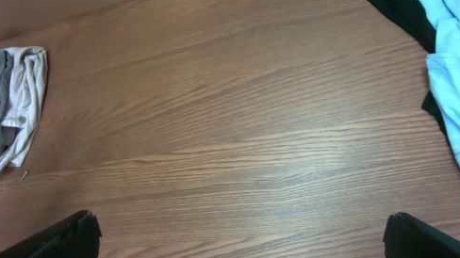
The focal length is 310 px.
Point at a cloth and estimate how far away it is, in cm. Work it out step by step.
Location: (21, 118)
Edge pixels: (17, 166), (27, 47)
Apparent size = √((27 - 17)² + (166 - 47)²) = 119 px
Actual size ≈ 26.7 cm
Distance = focal length × actual size / apparent size = 310 × 26.7 / 119 = 69.6 cm
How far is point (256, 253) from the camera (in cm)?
48.7
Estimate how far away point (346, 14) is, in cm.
55.1
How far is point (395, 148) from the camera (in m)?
0.471
